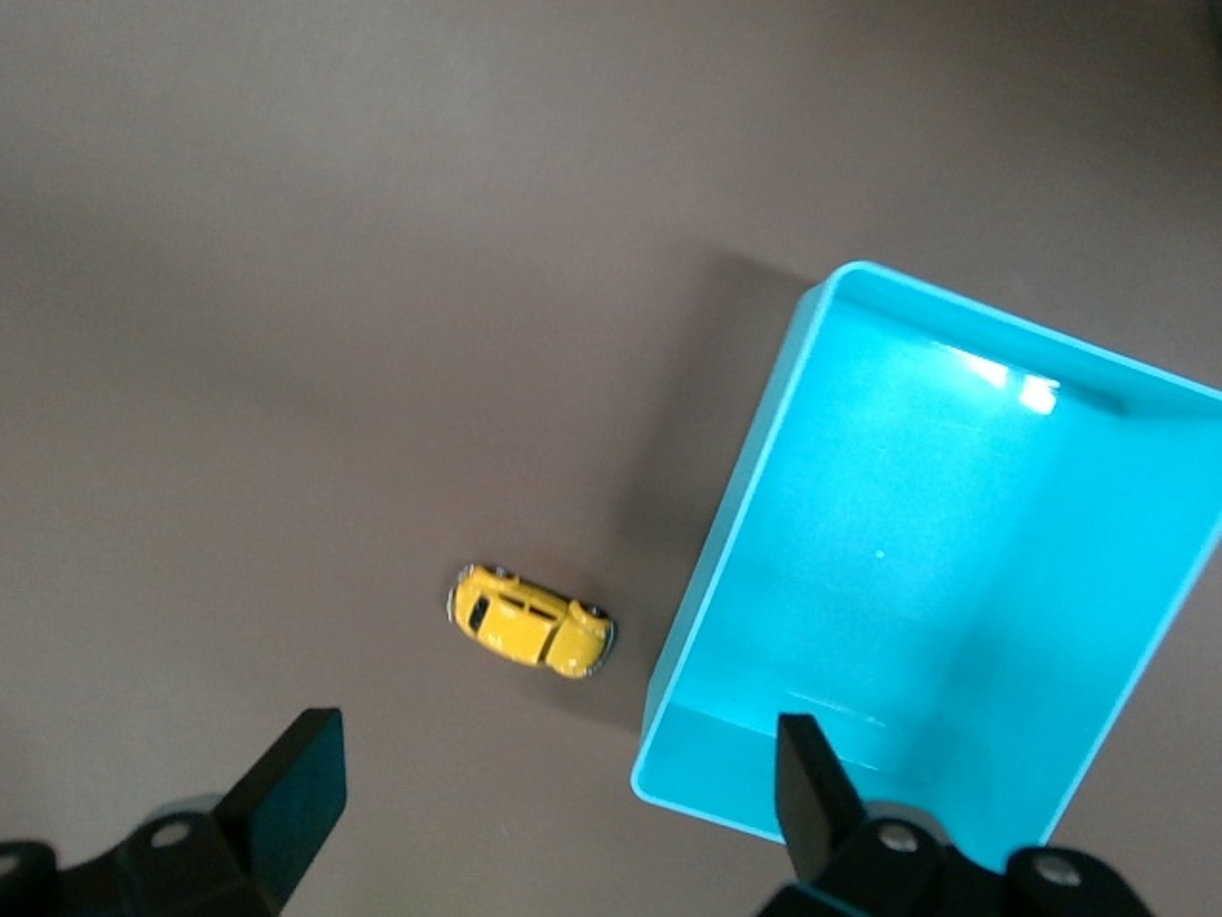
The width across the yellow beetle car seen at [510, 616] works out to 2 inches.
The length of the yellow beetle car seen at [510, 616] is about 4 inches.
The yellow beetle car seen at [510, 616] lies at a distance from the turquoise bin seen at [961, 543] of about 12 inches.
